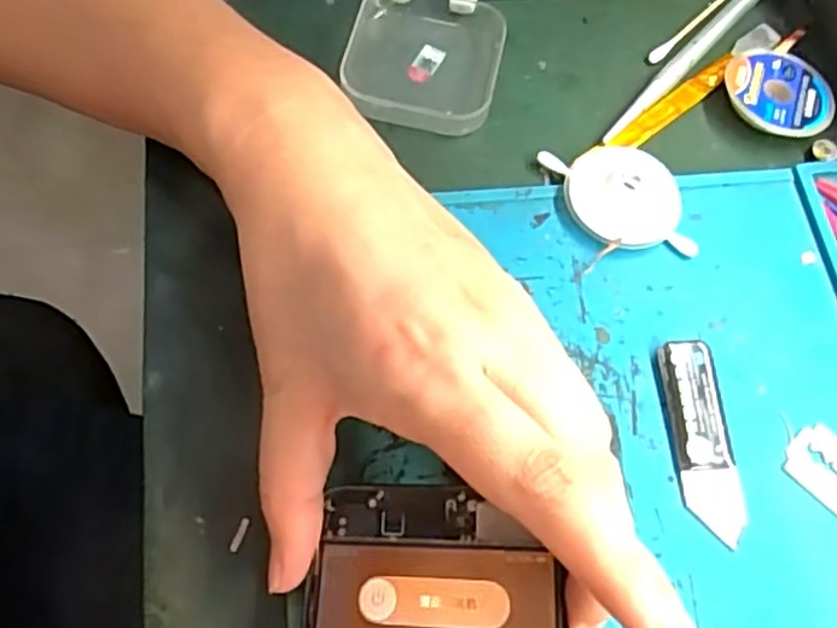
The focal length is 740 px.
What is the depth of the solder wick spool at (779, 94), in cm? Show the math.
Edges: (727, 94), (833, 94)
Real size parallel to the image plane ~ 4.4 cm
Size in pixels = 833 - 727 = 106 px
Depth = focal length * real size / size in pixels = 740 * 4.4 / 106 = 30.7 cm
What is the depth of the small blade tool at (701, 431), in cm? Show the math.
Edges: (681, 341), (730, 548)
Real size parallel to the image plane ~ 7.2 cm
Size in pixels = sqrt((730 - 681)**2 + (548 - 341)**2) = 213 px
Depth = focal length * real size / size in pixels = 740 * 7.2 / 213 = 25.0 cm
